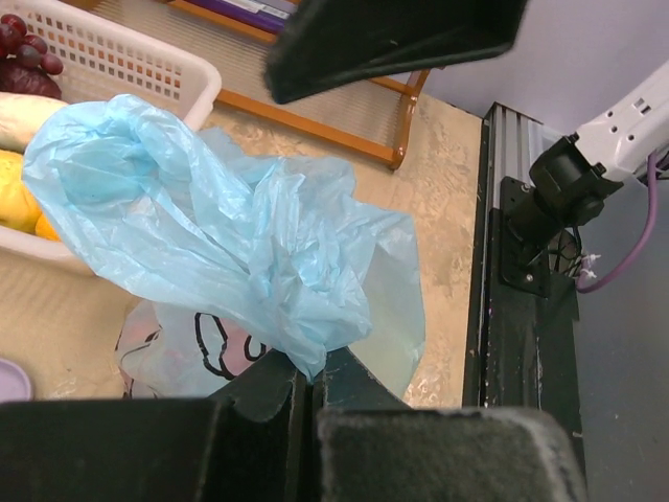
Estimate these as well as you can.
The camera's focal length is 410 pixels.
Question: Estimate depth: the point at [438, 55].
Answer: about 12.6cm

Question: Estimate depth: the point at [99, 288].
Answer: about 37.3cm

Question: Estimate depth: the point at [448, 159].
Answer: about 62.4cm

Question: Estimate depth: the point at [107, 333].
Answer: about 35.5cm

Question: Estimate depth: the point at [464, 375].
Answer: about 43.0cm

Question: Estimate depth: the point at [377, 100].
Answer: about 63.6cm

